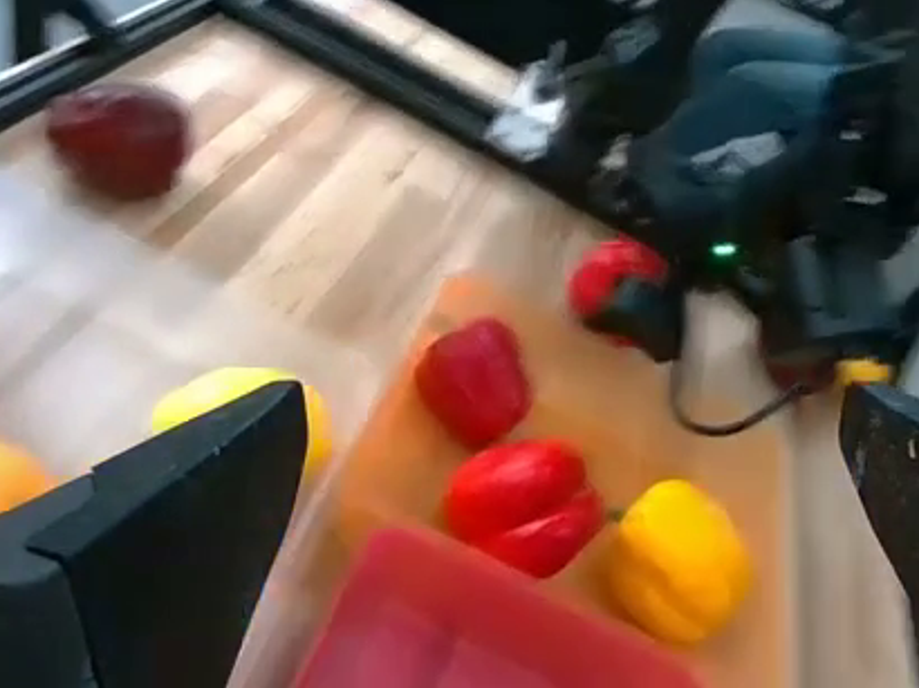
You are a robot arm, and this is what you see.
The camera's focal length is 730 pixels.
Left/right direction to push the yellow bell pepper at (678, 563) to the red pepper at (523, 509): left.
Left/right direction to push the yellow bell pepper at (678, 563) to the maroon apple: left.
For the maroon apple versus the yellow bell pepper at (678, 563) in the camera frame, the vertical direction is up.
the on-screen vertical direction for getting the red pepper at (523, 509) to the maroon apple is up
